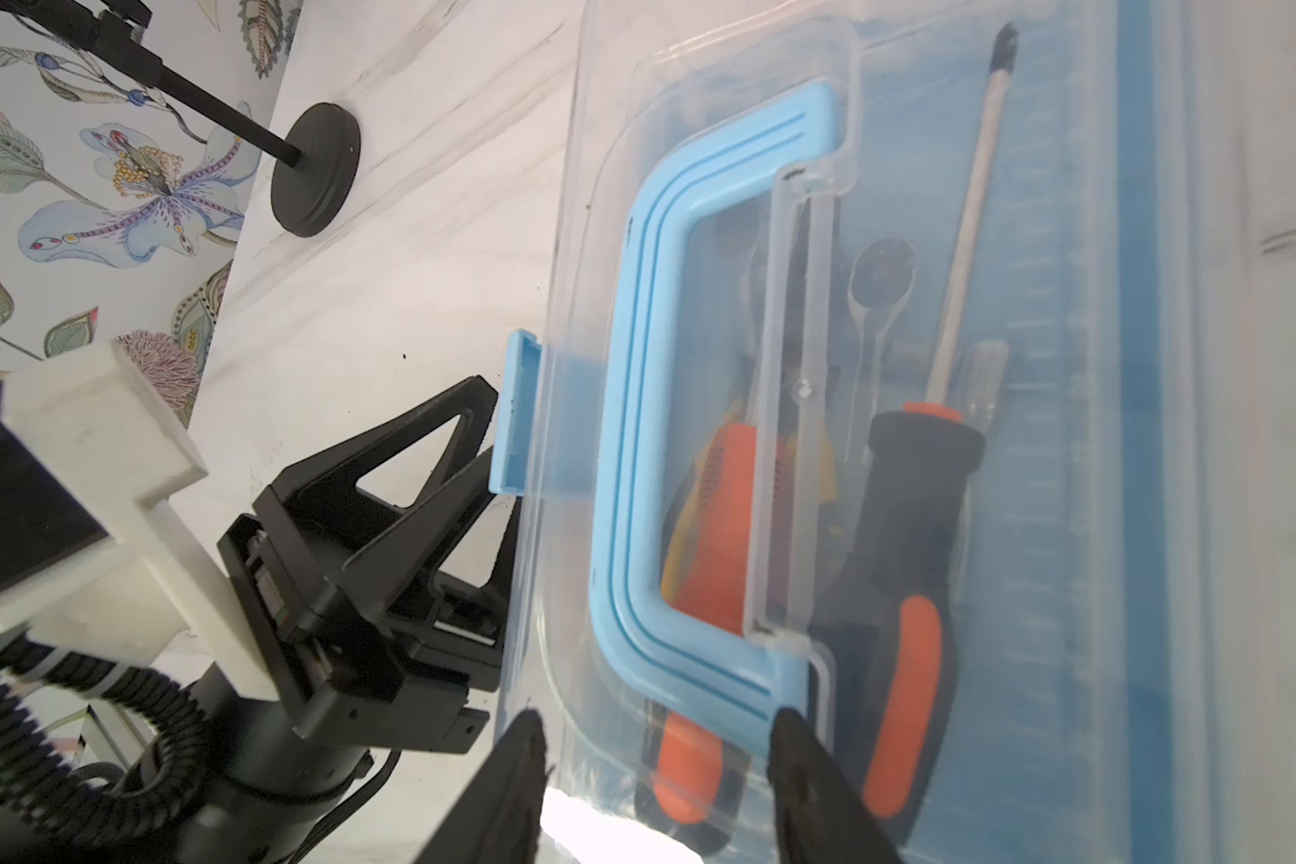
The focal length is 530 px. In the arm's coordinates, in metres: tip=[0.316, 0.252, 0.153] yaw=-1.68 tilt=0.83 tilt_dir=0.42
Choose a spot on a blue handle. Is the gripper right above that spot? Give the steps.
Blue handle: at (644, 628)
Spot straight below the gripper: (712, 707)
Error right in the picture ≈ -0.016 m
Error up in the picture ≈ 0.015 m
Picture right, in the arm's axes = (cos(yaw), sin(yaw)) = (cos(-1.68), sin(-1.68)) = (-0.109, -0.994)
Picture up, in the arm's axes = (-sin(yaw), cos(yaw)) = (0.994, -0.109)
Move = error right × picture right + error up × picture up = -0.016 × (-0.109, -0.994) + 0.015 × (0.994, -0.109) = (0.017, 0.014) m
New position = tip + move = (0.316, 0.252) + (0.017, 0.014) = (0.333, 0.266) m
Length of the move = √(0.017² + 0.014²) = 0.022 m
Lined up (within 0.02 m)? 0.022 ≥ 0.02, so no
